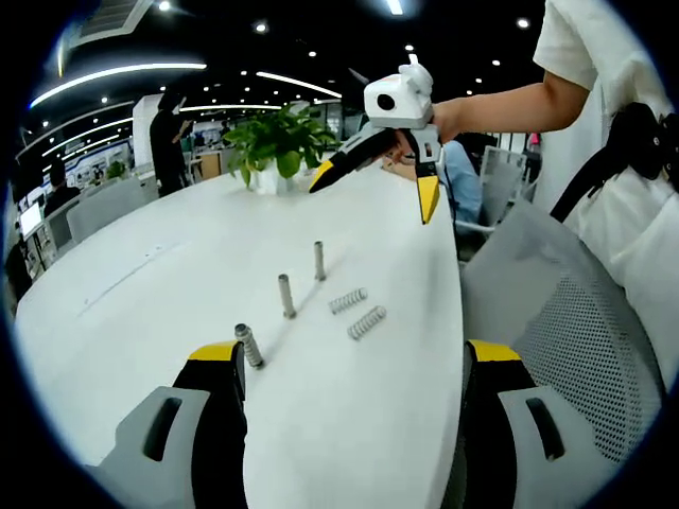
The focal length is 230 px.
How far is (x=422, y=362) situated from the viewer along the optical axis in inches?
7.94

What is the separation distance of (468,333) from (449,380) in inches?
3.75

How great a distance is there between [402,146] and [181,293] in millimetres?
389

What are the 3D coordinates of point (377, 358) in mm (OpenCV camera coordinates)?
(30, 113, 208)

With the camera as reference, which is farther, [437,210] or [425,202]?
[437,210]

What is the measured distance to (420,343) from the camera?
0.224 m

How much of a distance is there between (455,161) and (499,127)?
83.6 cm

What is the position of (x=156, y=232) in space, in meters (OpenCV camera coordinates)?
(-0.530, -0.042, 0.452)

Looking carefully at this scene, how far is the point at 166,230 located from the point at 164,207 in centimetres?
29.6

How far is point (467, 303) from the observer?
0.962 ft

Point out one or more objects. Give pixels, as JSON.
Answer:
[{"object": "mesh chair", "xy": [573, 351]}]

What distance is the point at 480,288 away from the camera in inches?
11.07

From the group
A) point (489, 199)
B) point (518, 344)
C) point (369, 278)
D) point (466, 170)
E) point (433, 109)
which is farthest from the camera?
point (489, 199)

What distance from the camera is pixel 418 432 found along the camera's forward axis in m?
0.135

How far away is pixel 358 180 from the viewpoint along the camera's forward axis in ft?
2.918

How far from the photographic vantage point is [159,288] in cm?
26.9

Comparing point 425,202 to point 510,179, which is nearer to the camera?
point 425,202

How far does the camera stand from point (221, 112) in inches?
183.83
